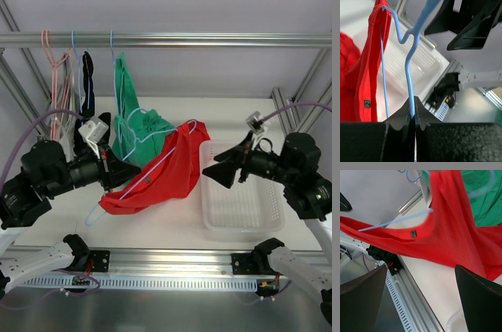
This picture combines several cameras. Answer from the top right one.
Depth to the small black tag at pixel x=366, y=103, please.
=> ~280 millimetres
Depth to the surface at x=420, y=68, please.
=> ~708 millimetres
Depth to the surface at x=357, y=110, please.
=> ~263 millimetres
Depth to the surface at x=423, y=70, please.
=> ~707 millimetres
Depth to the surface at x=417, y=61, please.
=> ~698 millimetres
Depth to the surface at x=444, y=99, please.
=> ~692 millimetres
